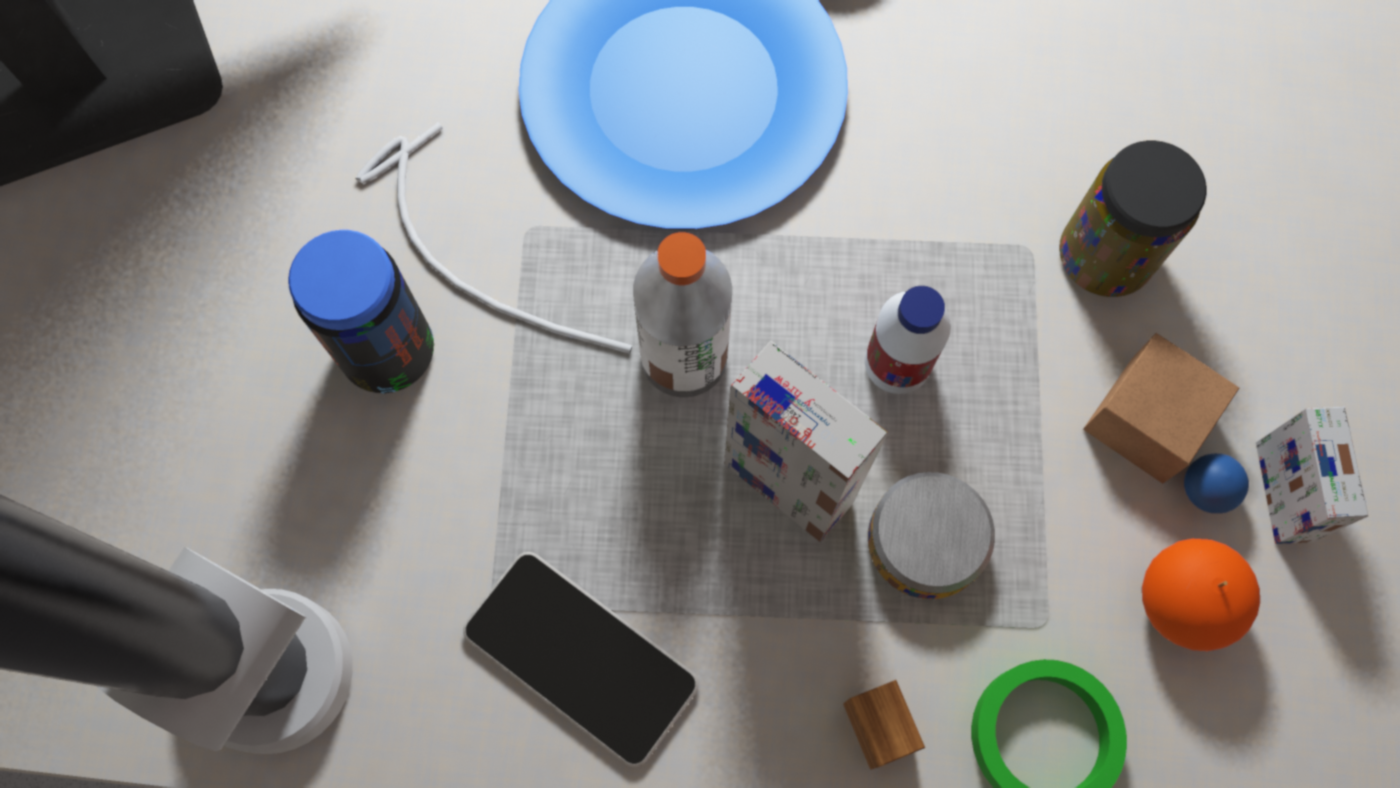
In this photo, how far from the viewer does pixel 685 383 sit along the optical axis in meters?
0.935

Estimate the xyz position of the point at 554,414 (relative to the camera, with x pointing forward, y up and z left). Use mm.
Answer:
(962, -15, 107)

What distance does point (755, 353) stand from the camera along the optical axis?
97.7 centimetres

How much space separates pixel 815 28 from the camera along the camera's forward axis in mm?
1048

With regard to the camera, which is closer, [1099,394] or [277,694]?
[277,694]

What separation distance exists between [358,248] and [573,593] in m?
0.276

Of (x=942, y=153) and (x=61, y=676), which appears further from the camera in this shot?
(x=942, y=153)

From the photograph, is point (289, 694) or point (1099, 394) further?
point (1099, 394)

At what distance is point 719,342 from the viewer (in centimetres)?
88.8

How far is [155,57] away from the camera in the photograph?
3.425 feet

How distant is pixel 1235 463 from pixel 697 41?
0.522 metres

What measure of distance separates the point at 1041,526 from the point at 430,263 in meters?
0.492

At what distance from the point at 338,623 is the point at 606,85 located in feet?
1.516

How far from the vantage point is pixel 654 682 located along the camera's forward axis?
89.4 centimetres

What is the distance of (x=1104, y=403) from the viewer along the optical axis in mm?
930

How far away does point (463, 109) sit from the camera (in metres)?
1.042

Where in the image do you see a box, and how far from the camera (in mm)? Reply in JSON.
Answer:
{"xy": [1161, 409], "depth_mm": 909}

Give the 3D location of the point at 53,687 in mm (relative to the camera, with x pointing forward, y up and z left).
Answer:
(901, -202, 445)
